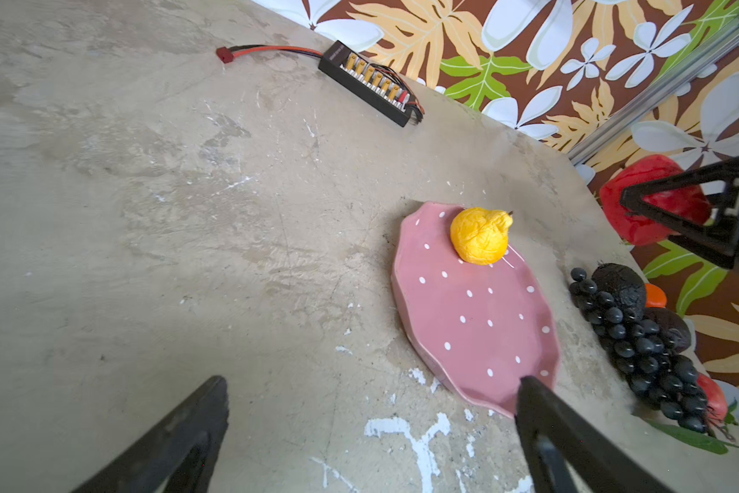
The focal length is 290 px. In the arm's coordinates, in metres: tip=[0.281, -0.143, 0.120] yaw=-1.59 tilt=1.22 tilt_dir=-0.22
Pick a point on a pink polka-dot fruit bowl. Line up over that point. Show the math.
Pink polka-dot fruit bowl: pixel (477, 319)
Going straight down, the gripper lands at: (281, 436)
Gap right in the picture ≈ 0.164 m
Gap up in the picture ≈ 0.093 m
Picture right, in the arm's axes = (cos(yaw), sin(yaw)) = (cos(-1.59), sin(-1.59)) = (-0.019, -1.000)
Picture up, in the arm's axes = (-sin(yaw), cos(yaw)) = (1.000, -0.019)
Move = gap right × picture right + gap up × picture up = 0.164 × (-0.019, -1.000) + 0.093 × (1.000, -0.019) = (0.090, -0.166) m
Target = tip + move = (0.281, -0.143) + (0.090, -0.166) = (0.371, -0.309) m
Length of the move = √(0.090² + (-0.166)²) = 0.189 m
Lined up to begin with (within 0.02 m)? 0.189 ≥ 0.02, so no
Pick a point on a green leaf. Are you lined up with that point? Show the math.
Green leaf: pixel (695, 439)
Going straight down, the gripper lands at: (281, 436)
Gap right in the picture ≈ 0.428 m
Gap up in the picture ≈ 0.014 m
Picture right, in the arm's axes = (cos(yaw), sin(yaw)) = (cos(-1.59), sin(-1.59)) = (-0.019, -1.000)
Picture up, in the arm's axes = (-sin(yaw), cos(yaw)) = (1.000, -0.019)
Move = gap right × picture right + gap up × picture up = 0.428 × (-0.019, -1.000) + 0.014 × (1.000, -0.019) = (0.006, -0.428) m
Target = tip + move = (0.281, -0.143) + (0.006, -0.428) = (0.287, -0.571) m
Length of the move = √(0.006² + (-0.428)²) = 0.428 m
Lined up (within 0.02 m)? 0.428 ≥ 0.02, so no
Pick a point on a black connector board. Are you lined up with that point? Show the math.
Black connector board: pixel (367, 77)
Going straight down, the gripper lands at: (281, 436)
Gap right in the picture ≈ 0.035 m
Gap up in the picture ≈ 0.391 m
Picture right, in the arm's axes = (cos(yaw), sin(yaw)) = (cos(-1.59), sin(-1.59)) = (-0.019, -1.000)
Picture up, in the arm's axes = (-sin(yaw), cos(yaw)) = (1.000, -0.019)
Move = gap right × picture right + gap up × picture up = 0.035 × (-0.019, -1.000) + 0.391 × (1.000, -0.019) = (0.390, -0.042) m
Target = tip + move = (0.281, -0.143) + (0.390, -0.042) = (0.671, -0.185) m
Length of the move = √(0.390² + (-0.042)²) = 0.392 m
Lined up (within 0.02 m)? 0.392 ≥ 0.02, so no
